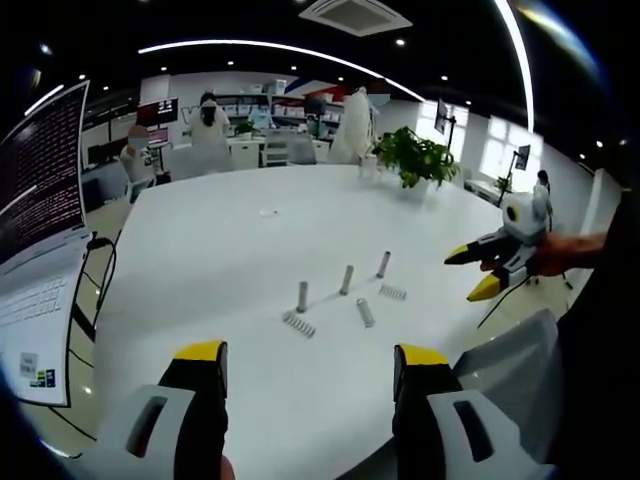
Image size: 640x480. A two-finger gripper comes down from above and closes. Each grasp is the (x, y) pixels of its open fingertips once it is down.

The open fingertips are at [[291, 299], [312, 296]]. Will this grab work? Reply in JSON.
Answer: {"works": true}

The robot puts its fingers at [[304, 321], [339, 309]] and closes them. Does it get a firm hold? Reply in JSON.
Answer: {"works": false, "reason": "misses"}

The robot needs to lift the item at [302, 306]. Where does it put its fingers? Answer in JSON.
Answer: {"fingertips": [[292, 304], [311, 292]]}

